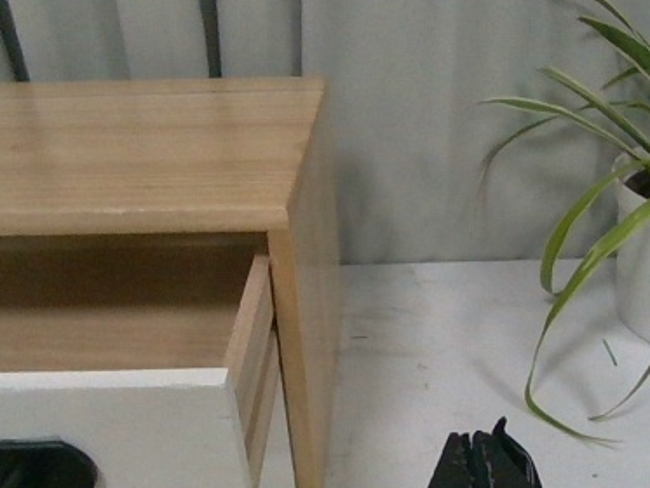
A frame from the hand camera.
Input: closest to cam between the spot at <75, 344> and the drawer at <37, 455>? Return JSON.
Output: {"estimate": "drawer at <37, 455>"}
Input: Need the camera-distance difference: the spot at <413, 201> minus the spot at <131, 33>. Give it in cm. Return JSON.
Output: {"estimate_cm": 9.1}
Input: how far away is the spot at <248, 14> from the camera in this shot
Give it in cm. Return JSON.
Output: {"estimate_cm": 57.9}
